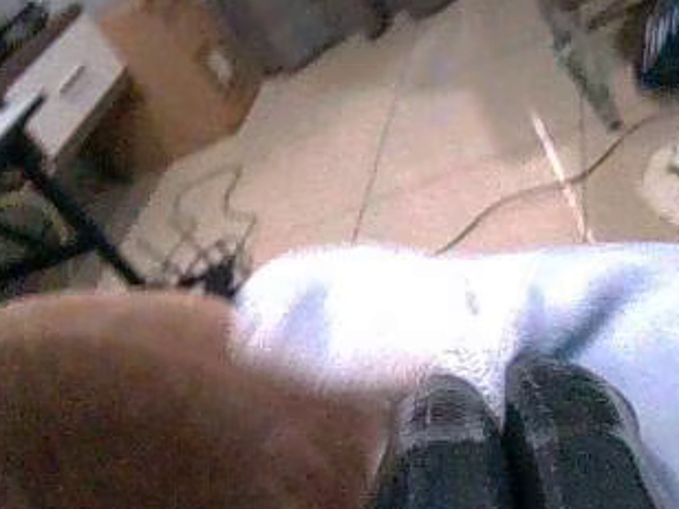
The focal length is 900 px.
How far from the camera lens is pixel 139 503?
0.777 m

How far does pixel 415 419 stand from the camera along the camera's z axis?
82 mm

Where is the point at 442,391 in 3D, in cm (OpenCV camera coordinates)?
(1.0, 1.4, 9.1)

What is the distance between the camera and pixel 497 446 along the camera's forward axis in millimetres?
79

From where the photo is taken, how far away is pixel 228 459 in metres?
0.741

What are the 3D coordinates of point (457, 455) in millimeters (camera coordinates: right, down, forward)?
(10, 17, 73)

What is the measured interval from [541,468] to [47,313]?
79.9 centimetres

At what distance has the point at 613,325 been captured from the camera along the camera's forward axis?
106 mm

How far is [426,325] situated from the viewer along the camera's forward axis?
10.8 centimetres

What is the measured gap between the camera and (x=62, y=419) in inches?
30.45

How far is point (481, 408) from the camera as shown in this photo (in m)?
0.087

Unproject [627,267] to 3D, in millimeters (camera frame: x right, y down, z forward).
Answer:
(36, 2, 112)

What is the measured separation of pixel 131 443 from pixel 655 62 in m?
0.633

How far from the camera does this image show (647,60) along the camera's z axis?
0.219 metres

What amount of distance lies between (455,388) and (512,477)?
0.018 metres
